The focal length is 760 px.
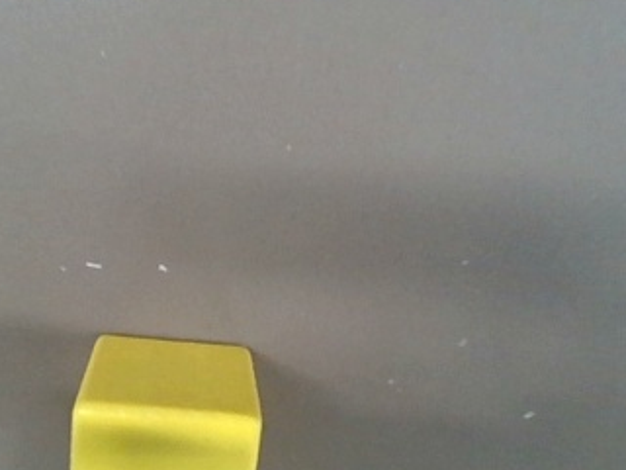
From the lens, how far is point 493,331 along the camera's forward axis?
0.254m

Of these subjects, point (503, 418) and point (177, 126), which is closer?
point (177, 126)

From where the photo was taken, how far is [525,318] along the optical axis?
254 millimetres

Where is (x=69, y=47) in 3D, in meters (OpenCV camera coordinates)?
(-0.071, -0.055, 0.214)

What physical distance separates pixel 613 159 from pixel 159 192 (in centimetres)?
14.0

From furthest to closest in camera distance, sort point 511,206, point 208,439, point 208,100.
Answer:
point 511,206, point 208,100, point 208,439

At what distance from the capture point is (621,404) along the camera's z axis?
267mm

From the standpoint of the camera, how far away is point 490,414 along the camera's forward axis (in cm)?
26.2

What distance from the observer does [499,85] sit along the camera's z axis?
0.233 m

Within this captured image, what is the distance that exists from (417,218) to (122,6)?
4.32 inches

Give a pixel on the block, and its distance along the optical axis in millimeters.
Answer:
(163, 457), 199 millimeters

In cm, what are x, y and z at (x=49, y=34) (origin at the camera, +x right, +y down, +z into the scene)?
(-7.7, -5.9, 21.3)

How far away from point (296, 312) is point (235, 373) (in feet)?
0.098

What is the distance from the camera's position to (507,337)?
0.255 meters

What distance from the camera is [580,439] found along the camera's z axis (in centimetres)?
26.8

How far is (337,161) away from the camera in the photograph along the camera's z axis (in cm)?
23.3

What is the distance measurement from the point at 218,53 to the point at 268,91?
0.061 feet

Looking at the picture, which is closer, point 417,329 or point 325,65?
point 325,65
